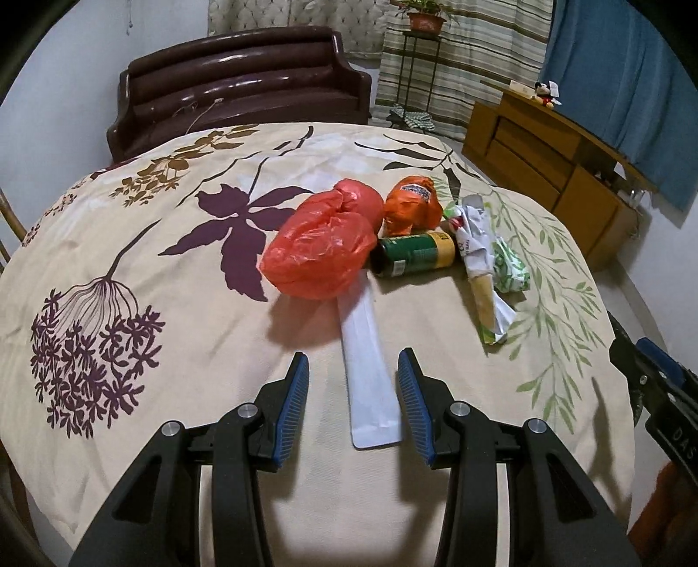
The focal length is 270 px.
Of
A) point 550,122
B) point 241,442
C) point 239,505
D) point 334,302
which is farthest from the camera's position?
point 550,122

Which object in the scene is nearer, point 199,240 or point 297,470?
point 297,470

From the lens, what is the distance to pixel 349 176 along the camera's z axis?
0.234 m

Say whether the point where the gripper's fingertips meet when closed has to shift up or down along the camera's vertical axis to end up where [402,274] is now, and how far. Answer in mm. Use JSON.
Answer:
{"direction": "up", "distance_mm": 46}

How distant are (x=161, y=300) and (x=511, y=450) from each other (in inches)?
7.49

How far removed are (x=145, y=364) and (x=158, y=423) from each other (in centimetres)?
3.6

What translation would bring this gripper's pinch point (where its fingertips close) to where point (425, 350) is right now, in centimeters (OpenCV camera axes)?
(3.8, -0.5, 0.4)

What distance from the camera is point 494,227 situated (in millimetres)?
208

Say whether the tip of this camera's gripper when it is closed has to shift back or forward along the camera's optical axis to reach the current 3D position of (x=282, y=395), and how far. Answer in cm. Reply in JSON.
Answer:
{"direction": "back", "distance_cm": 4.4}

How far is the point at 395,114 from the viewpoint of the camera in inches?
71.54

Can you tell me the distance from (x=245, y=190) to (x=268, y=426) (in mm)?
205

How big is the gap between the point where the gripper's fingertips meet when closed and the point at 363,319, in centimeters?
2.3

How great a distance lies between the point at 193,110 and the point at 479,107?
2.061m

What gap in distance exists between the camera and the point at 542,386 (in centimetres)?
12.2

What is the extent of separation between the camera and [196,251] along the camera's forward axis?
0.538ft

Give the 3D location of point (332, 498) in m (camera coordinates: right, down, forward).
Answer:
(-0.009, 0.086, 0.088)

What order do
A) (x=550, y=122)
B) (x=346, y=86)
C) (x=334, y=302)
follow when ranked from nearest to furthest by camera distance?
(x=334, y=302) → (x=550, y=122) → (x=346, y=86)

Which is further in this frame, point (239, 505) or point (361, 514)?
point (361, 514)

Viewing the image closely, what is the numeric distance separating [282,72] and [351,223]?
7.687 feet

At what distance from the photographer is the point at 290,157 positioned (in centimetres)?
24.9

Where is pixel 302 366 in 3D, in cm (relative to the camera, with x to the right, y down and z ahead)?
(-2.1, 3.0, 10.8)

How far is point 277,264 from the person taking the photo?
11.1 centimetres

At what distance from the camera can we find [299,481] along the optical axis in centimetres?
9.1

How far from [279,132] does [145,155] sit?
10.41 inches

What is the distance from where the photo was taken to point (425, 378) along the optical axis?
0.096 metres

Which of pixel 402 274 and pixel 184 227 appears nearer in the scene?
pixel 402 274

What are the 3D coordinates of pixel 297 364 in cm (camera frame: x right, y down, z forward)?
(-2.3, 3.0, 10.7)
